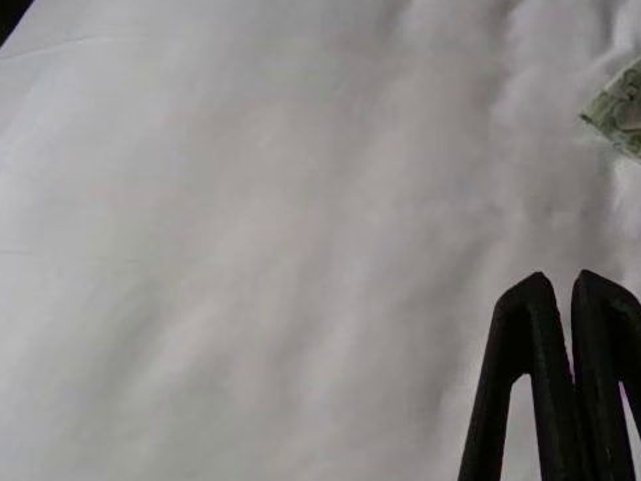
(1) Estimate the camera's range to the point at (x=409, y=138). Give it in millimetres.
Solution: The camera is 457 millimetres from the point at (x=409, y=138).
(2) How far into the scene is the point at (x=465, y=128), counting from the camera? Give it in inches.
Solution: Around 18.2 inches.
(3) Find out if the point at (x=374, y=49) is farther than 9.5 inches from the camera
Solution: Yes
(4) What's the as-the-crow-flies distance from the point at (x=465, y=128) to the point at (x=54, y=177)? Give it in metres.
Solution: It comes to 0.203 metres.
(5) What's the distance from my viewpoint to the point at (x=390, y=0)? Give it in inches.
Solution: 21.5 inches.
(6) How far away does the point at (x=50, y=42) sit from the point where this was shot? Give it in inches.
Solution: 19.6 inches, roughly.
